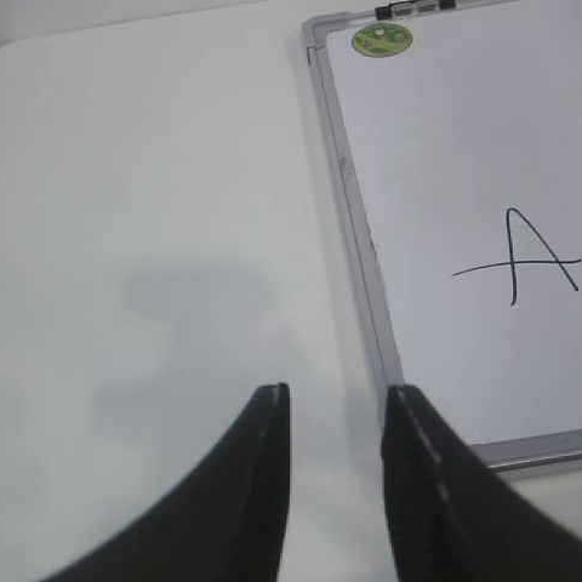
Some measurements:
Question: fingertips to the board near (121,243) under 16 centimetres? True or false?
Answer: false

